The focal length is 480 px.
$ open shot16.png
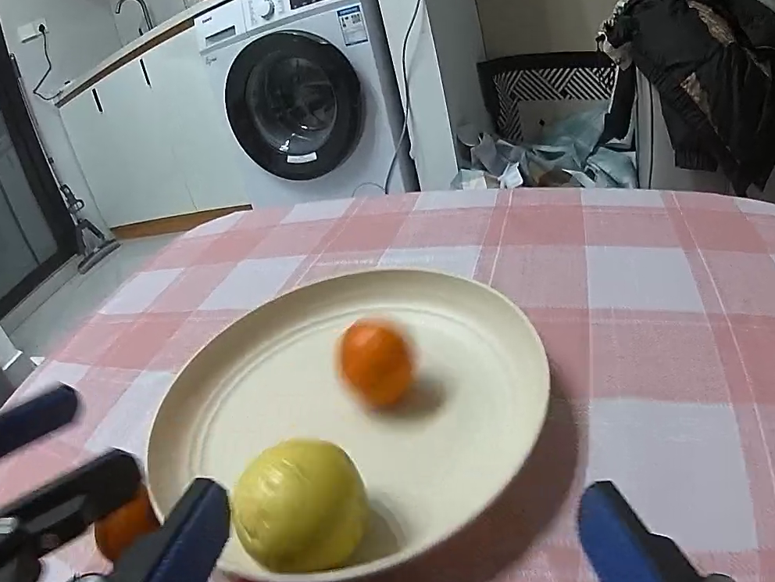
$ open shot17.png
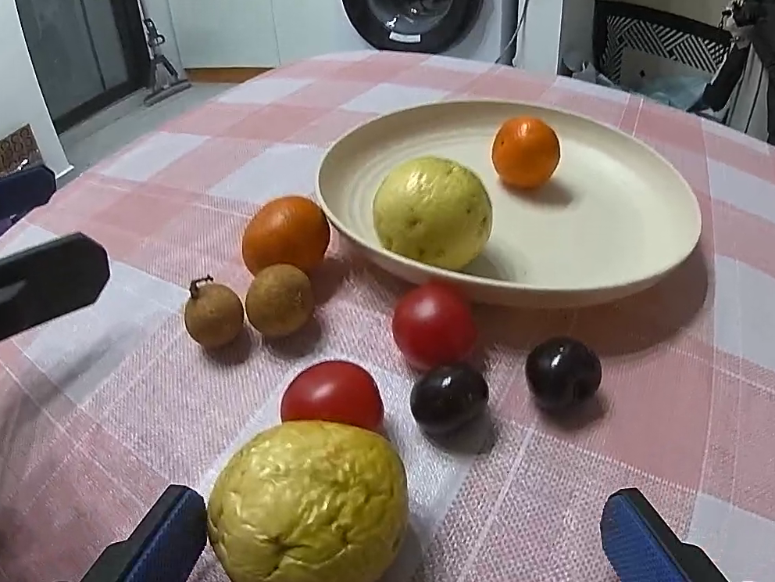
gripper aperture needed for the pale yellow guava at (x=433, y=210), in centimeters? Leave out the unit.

4.8

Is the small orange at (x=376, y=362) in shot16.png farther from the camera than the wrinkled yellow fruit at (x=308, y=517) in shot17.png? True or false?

True

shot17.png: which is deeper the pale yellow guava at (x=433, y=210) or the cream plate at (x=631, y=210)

cream plate

